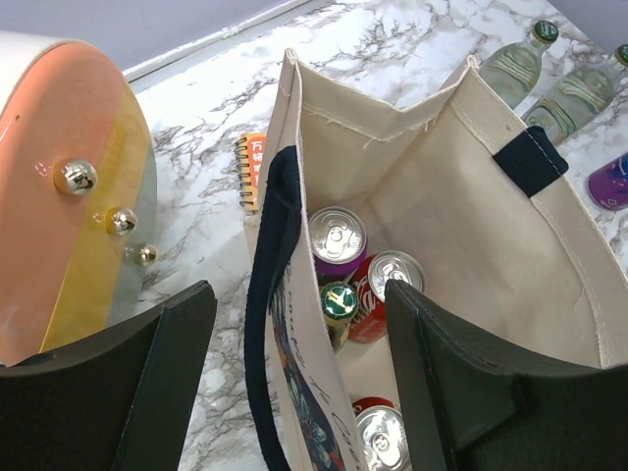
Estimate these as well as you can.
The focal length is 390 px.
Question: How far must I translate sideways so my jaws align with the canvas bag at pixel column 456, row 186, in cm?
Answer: right by 11.6

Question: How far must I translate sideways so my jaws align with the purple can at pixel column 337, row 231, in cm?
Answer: right by 2.6

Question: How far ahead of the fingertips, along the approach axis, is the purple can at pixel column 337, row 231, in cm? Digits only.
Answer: 14.4

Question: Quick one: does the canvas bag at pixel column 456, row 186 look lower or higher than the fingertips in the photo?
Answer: Higher

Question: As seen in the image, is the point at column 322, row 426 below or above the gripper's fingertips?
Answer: Below

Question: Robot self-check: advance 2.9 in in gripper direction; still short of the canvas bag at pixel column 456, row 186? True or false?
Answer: True

